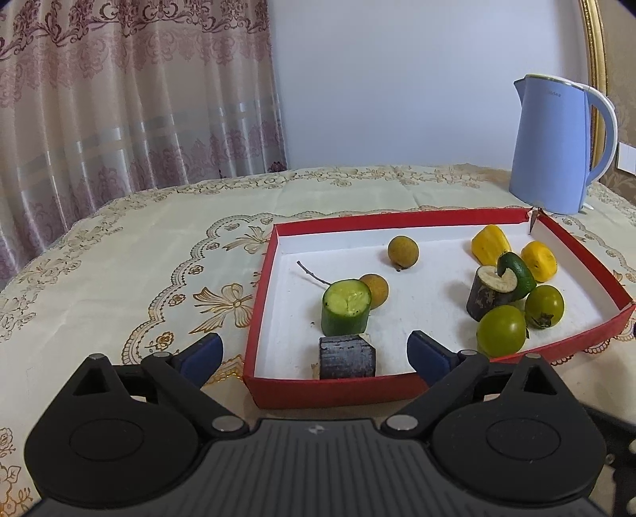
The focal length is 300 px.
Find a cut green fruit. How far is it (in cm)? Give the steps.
Position in the image: (345, 298)
Edges: (322, 308), (370, 308)
Apparent span = 370 - 322 = 48 px
Real span ≈ 3.1 cm
Distance from the camera = focal length × real span / apparent span = 300 × 3.1 / 48 = 19.4 cm
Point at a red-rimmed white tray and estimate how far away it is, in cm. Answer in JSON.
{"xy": [427, 295], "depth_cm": 23.3}
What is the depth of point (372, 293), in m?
0.213
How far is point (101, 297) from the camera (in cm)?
26.5
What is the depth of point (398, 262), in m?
0.258
